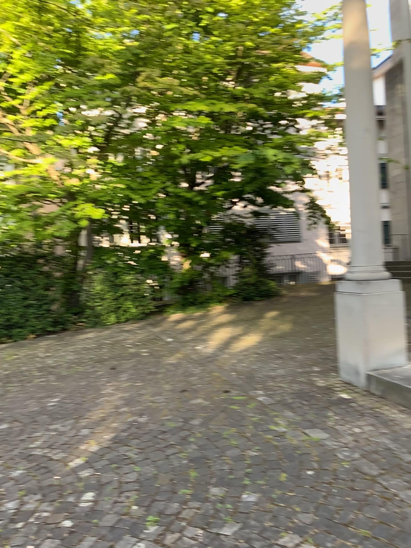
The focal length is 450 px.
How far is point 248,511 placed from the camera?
2.19m

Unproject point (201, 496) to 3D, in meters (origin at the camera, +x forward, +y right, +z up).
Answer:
(2.36, -0.02, -1.19)

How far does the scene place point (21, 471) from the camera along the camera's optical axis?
2.91m

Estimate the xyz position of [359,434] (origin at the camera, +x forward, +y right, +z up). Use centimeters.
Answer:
(293, 100, -107)

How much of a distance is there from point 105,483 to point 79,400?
1.89m

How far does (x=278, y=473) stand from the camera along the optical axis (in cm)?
252

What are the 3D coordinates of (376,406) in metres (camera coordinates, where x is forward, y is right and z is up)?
(3.41, 1.29, -1.04)

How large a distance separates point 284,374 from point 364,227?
63.1 inches

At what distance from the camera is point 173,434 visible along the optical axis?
3.21 metres

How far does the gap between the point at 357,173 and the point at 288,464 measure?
2540mm

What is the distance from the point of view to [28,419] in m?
4.05

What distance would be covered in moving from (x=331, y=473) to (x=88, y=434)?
1.84 meters

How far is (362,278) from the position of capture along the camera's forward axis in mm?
4008

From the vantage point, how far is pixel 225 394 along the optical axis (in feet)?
13.2

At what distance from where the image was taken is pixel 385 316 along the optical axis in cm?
394

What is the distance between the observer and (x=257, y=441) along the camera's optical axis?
9.73ft
